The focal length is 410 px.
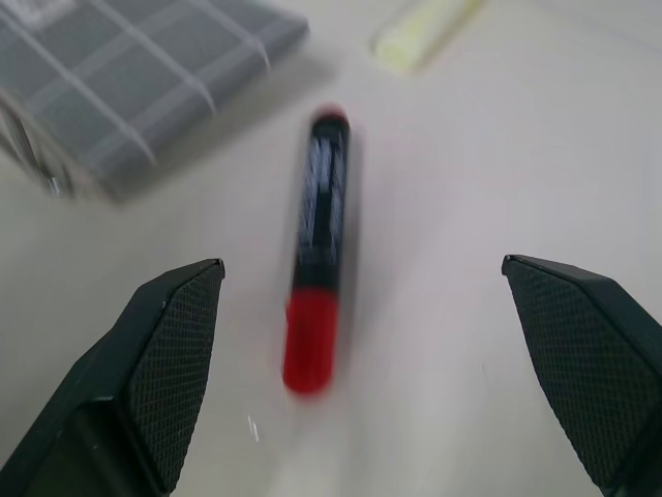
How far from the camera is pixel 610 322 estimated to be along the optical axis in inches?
2.56

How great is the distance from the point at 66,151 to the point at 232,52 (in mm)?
86

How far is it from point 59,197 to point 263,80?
0.11 metres

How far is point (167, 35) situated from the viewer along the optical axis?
0.20 m

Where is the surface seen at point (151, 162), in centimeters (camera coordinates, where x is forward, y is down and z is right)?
(16.9, -3.6, -7.3)

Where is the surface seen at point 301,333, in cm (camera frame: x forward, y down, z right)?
(13.4, 2.8, -0.8)

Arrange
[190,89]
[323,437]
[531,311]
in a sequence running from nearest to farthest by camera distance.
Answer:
[531,311]
[323,437]
[190,89]

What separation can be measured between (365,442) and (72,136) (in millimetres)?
160

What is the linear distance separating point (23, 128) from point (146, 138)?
2.31 inches

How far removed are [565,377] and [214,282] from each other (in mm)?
77

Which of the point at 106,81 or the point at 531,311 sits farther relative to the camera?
the point at 106,81

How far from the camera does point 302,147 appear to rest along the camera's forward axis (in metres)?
0.19

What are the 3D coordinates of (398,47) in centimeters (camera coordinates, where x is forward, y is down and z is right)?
(23.5, -11.6, 4.2)

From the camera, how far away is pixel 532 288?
90mm

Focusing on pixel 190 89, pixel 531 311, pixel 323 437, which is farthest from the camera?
pixel 190 89

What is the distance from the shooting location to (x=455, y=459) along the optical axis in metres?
0.13

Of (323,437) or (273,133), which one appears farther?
(273,133)

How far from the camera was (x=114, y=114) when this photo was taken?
0.17 meters

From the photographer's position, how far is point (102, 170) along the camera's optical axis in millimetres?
158

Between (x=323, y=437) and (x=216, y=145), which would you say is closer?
(x=323, y=437)

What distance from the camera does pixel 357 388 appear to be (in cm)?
13.8

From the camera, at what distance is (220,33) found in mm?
197
